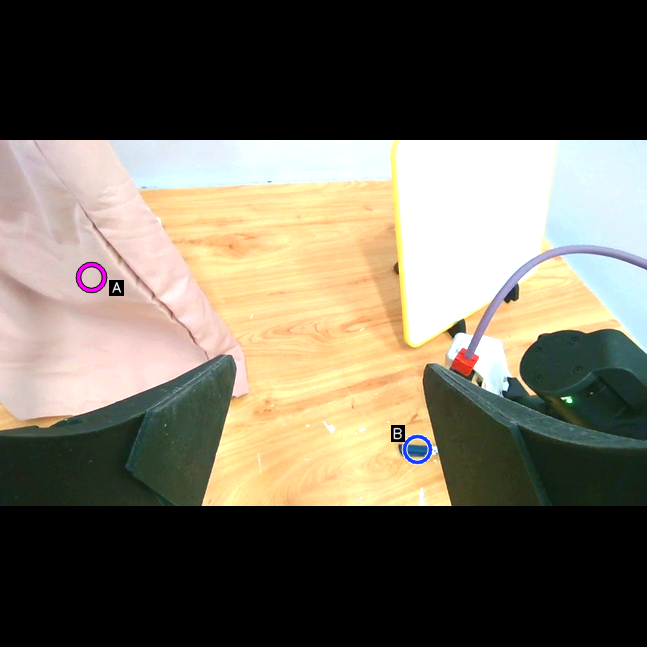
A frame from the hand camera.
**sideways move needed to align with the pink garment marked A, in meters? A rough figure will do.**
0.22 to the left

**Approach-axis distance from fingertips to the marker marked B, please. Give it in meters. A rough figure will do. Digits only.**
0.07

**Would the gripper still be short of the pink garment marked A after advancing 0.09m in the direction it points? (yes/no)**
Yes.

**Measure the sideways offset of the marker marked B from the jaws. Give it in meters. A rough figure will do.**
0.11 to the right

